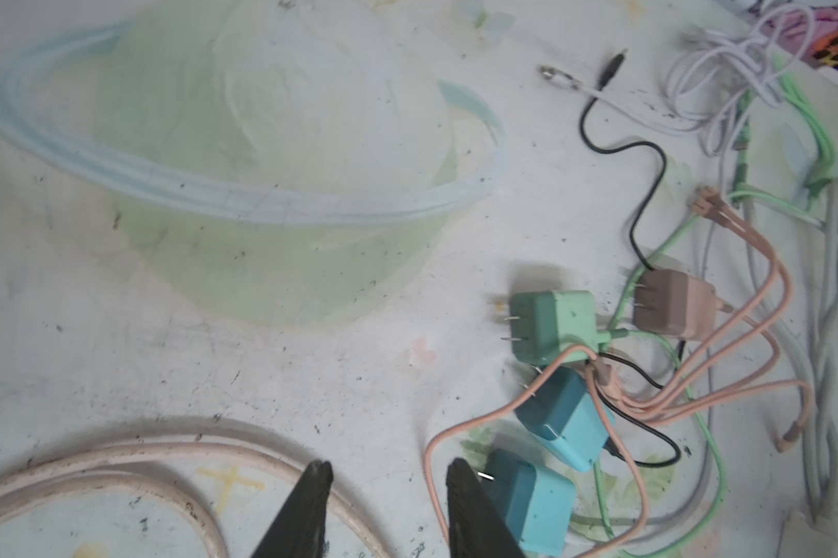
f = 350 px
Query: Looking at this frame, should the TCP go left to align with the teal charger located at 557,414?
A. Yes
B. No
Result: B. No
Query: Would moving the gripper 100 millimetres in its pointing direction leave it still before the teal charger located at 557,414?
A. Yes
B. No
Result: B. No
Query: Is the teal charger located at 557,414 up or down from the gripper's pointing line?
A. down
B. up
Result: A. down
